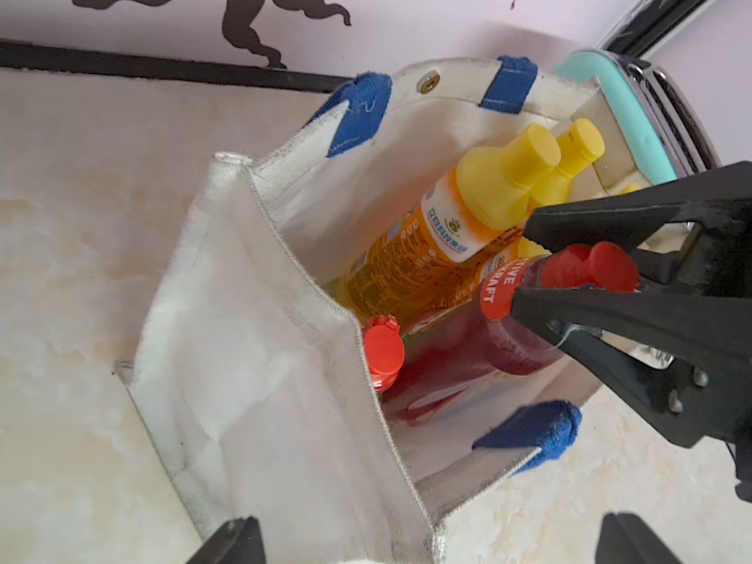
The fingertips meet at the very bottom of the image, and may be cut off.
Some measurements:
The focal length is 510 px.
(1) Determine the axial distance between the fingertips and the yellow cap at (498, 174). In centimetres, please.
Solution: 24.1
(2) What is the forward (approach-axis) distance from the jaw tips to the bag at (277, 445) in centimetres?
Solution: 10.9
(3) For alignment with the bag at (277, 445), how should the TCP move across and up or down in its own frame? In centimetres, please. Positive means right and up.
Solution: (-6.8, -8.6)
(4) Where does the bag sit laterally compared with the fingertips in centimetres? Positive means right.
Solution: -6.8
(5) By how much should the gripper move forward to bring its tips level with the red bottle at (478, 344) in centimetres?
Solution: 12.4
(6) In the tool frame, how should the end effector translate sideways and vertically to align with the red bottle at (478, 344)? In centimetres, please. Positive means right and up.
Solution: (2.3, -4.5)
